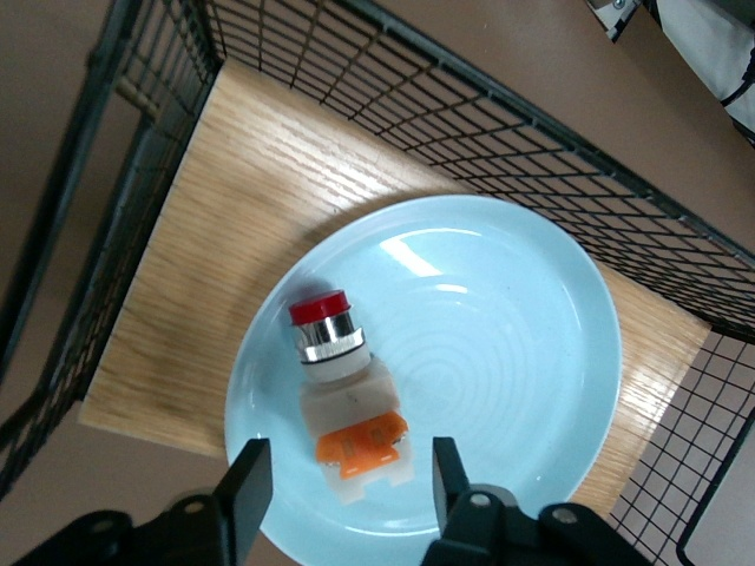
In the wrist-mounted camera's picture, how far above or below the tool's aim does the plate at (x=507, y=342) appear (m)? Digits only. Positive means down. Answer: -0.030
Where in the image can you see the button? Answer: (x=342, y=395)
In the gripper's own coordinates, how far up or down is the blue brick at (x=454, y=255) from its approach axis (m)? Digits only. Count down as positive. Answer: Blue brick not found.
